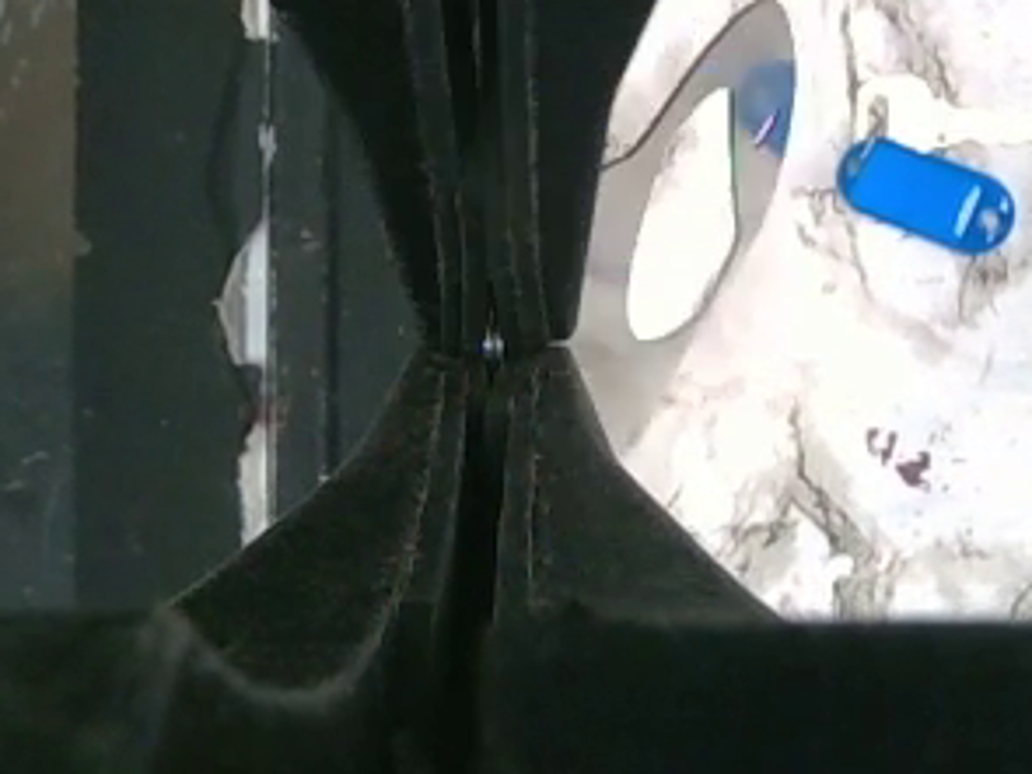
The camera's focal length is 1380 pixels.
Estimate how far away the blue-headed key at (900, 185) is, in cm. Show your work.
Physical size ~ 5.0 cm
Opposite edges: (840, 161), (1012, 230)
Size in pixels = sqrt((1012 - 840)**2 + (230 - 161)**2) = 185 px
Distance = focal length * physical size / size in pixels = 1380 * 5.0 / 185 = 37.3 cm
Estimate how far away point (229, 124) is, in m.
0.413
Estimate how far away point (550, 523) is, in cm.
9.1
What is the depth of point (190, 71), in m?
0.416
